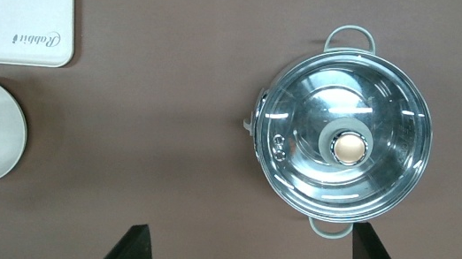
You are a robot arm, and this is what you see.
Query: Would the steel pot at (340, 125) make it through a 20 centimetres-wide passage? True or false?
Result: false
Query: What's the camera depth reading for the steel pot at (340, 125) (cm)? Tell me briefly.
Result: Approximately 43.5 centimetres.
